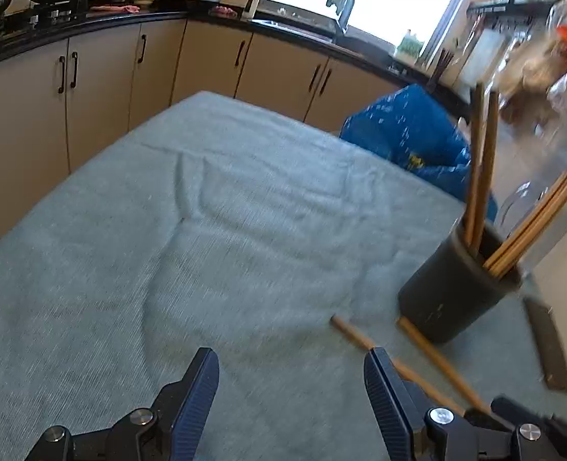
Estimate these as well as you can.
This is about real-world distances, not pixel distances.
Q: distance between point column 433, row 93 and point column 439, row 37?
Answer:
459 millimetres
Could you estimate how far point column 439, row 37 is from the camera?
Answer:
1479 millimetres
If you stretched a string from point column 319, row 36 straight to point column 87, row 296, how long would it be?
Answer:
1716 millimetres
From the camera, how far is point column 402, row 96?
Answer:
698 millimetres
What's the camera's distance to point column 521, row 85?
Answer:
710 millimetres
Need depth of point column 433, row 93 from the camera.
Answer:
1453 millimetres
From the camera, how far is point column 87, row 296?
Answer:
188 millimetres
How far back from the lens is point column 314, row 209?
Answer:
349 millimetres
